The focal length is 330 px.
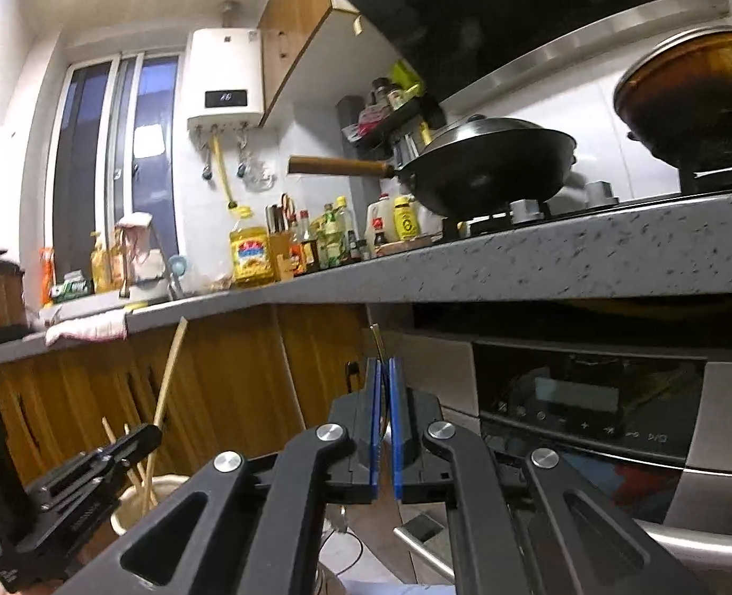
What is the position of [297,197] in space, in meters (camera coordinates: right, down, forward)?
(-0.279, -0.398, 1.252)

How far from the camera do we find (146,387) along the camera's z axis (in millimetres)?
674

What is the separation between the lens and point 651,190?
1.485ft

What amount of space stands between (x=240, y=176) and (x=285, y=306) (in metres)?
0.87

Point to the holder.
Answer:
(142, 498)

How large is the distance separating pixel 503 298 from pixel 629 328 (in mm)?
108

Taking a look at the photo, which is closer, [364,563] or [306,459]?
[306,459]

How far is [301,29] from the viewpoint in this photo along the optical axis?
0.81 m

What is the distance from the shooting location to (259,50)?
3.850 ft

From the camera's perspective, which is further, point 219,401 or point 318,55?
point 318,55

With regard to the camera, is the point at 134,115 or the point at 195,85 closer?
the point at 195,85

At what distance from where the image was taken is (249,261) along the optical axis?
3.821 feet

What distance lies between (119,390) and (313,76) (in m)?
1.20

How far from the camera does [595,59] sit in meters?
0.45

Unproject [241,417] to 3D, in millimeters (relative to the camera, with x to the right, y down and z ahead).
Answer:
(-340, 325, 800)

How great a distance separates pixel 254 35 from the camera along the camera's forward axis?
1151 millimetres

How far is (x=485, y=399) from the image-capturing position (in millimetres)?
266

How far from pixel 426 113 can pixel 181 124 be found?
124.8cm
